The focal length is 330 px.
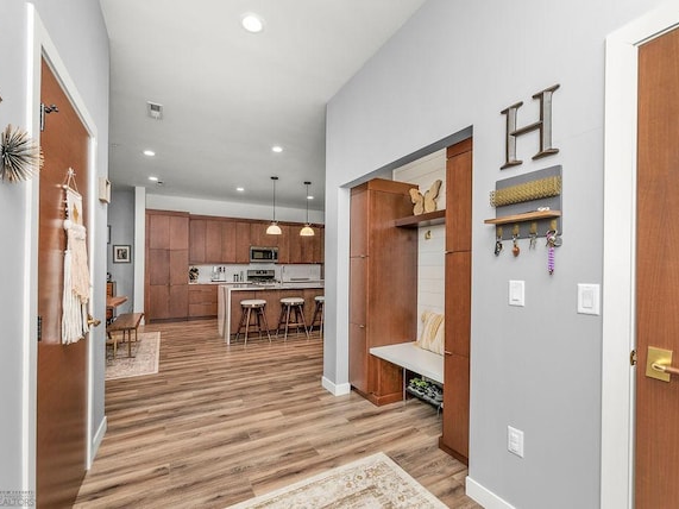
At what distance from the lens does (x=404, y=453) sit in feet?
7.78

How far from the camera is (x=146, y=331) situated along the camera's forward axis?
22.2ft

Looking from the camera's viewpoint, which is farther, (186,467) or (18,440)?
(186,467)

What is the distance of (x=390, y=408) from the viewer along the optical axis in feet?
10.2

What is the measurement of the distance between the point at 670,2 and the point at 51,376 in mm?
2985

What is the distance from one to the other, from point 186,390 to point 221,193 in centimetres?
559

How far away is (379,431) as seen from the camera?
2.70 metres

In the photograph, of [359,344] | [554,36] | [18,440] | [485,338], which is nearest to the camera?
[18,440]

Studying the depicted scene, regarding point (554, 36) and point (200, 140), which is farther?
point (200, 140)

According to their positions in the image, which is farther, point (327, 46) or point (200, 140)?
point (200, 140)

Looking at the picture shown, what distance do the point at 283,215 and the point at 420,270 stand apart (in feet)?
23.4

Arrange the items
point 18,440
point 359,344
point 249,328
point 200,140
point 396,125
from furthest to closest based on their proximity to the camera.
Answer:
point 249,328 → point 200,140 → point 359,344 → point 396,125 → point 18,440

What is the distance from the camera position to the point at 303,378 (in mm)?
3920

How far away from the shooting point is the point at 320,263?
10.0 m

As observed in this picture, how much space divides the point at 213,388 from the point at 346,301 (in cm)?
173

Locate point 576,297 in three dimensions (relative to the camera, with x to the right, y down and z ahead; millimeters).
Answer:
(1041, 191, 1454)

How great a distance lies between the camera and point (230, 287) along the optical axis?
247 inches

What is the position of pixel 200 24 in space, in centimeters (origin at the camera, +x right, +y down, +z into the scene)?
(-103, -171, 251)

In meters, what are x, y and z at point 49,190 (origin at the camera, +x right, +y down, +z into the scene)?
(-1.34, -0.29, 1.57)

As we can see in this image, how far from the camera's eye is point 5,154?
1097 millimetres

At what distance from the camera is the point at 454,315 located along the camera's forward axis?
231 cm

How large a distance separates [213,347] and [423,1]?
5.20m

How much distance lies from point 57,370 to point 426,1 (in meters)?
3.13
